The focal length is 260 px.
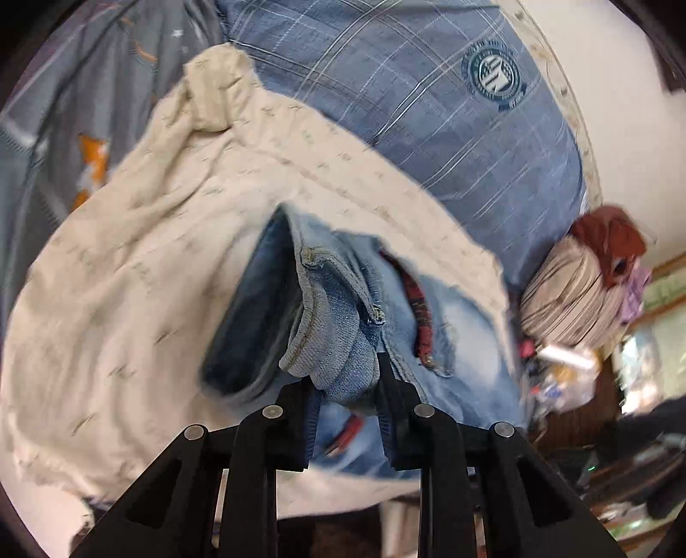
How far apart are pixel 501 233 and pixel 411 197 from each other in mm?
309

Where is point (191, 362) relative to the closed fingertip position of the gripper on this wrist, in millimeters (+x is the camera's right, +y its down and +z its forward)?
(-100, 11, 16)

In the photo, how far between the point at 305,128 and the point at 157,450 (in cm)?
35.0

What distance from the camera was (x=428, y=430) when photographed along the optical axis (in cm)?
6.8

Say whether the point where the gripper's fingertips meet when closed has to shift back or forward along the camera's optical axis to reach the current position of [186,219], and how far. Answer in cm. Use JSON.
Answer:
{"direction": "forward", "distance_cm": 3.9}

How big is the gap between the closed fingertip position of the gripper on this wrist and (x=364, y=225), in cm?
22.3

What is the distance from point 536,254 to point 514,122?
397 mm

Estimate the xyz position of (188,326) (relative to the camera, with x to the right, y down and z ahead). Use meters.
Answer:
(-0.103, 0.023, 0.152)

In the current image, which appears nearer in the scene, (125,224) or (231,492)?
(231,492)

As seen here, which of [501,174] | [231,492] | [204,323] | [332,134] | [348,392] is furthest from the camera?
[501,174]

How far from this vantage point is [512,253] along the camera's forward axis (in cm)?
59.2

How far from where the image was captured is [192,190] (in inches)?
7.09

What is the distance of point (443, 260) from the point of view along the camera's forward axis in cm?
40.6

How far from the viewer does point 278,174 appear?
0.799 ft

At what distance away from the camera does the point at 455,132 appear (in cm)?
36.6

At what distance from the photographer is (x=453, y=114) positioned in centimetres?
34.2

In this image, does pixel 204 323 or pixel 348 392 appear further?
pixel 204 323

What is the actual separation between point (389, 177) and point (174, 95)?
12.11 inches

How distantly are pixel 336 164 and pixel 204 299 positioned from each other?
0.236 metres

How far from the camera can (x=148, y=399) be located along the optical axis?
119 millimetres

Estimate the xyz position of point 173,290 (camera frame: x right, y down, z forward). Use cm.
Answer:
(-11.5, -0.1, 15.1)

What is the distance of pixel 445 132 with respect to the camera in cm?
36.6

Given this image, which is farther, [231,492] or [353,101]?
[353,101]

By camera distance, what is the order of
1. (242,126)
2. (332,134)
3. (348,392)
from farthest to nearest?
1. (332,134)
2. (242,126)
3. (348,392)

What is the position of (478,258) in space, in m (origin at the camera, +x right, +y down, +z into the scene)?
(0.269, -0.067, 0.485)

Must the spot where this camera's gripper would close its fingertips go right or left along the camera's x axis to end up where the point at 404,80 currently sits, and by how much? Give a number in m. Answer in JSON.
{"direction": "right", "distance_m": 0.090}

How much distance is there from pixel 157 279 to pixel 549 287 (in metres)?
0.842
